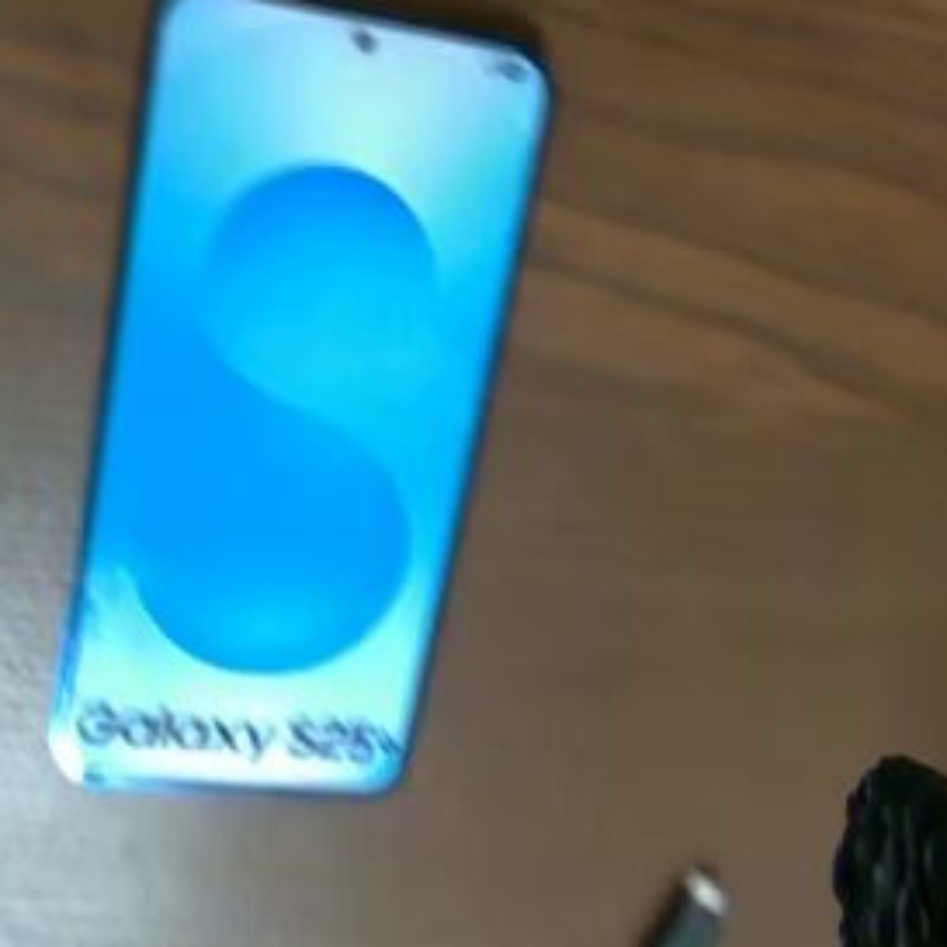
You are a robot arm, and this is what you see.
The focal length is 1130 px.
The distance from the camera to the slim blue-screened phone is 20.4 centimeters.
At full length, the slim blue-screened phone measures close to 15.6 centimeters.
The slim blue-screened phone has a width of 7.2 centimeters.
